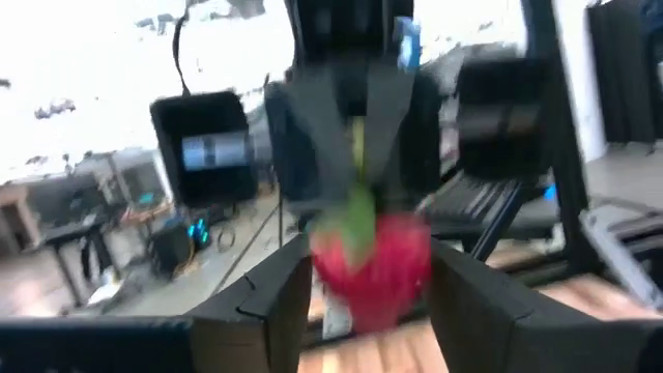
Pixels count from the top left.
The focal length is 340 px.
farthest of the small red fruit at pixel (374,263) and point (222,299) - The small red fruit at pixel (374,263).
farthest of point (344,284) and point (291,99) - Point (291,99).
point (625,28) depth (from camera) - 3.34 m.
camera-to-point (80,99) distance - 3.56 m.
